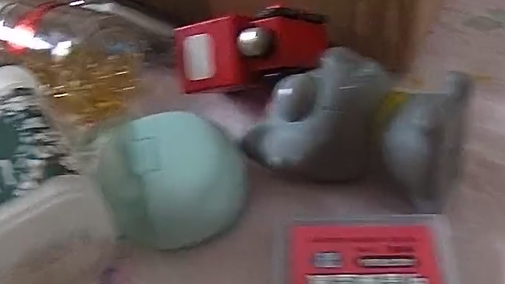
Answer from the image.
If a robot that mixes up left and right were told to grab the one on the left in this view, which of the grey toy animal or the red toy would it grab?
The grey toy animal.
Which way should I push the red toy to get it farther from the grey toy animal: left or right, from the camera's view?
Left.
